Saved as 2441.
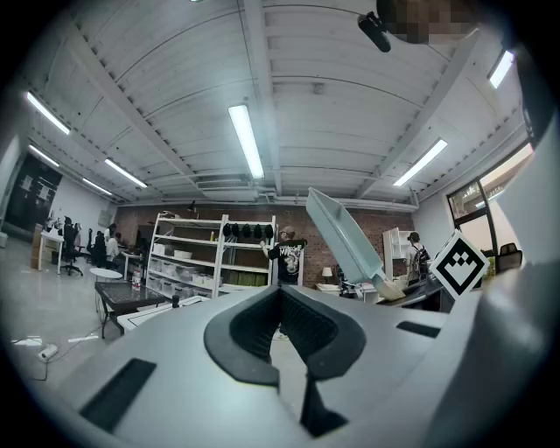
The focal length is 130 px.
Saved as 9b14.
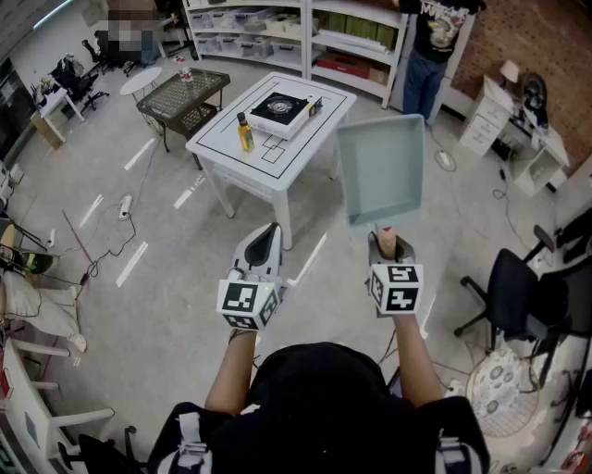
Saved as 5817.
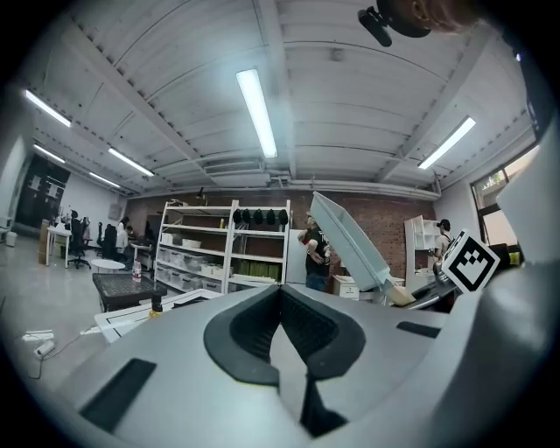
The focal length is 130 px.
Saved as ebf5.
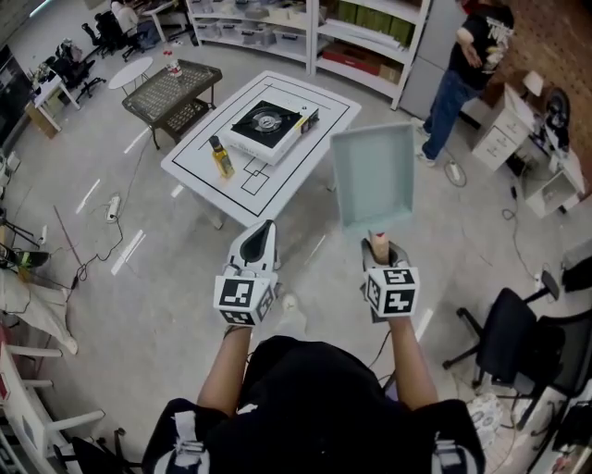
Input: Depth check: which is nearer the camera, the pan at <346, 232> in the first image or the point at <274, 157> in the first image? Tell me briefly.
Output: The pan at <346, 232> in the first image, it seems.
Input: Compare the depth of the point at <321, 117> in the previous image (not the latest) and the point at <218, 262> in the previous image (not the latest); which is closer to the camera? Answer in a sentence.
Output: The point at <321, 117> in the previous image (not the latest) is nearer.
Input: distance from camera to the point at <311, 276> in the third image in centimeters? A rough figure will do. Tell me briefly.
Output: About 140 centimeters.
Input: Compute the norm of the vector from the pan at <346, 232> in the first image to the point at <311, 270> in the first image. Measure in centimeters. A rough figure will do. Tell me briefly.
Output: Around 255 centimeters, point to point.
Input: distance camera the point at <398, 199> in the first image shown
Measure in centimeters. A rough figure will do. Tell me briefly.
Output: About 285 centimeters.
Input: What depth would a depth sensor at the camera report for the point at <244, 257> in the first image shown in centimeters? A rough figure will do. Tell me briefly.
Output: Estimated at 280 centimeters.
